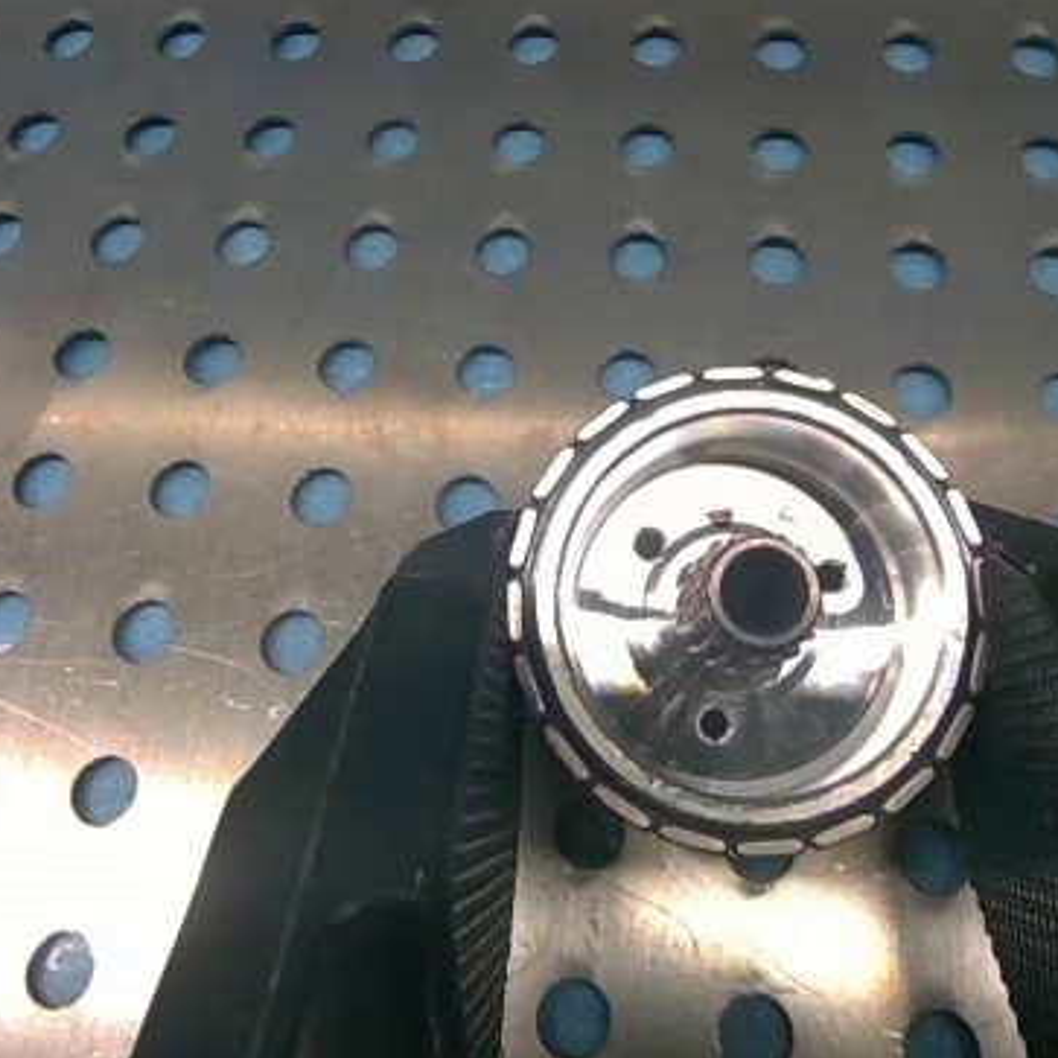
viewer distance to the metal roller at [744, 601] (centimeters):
8.4
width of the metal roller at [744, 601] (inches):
1.4
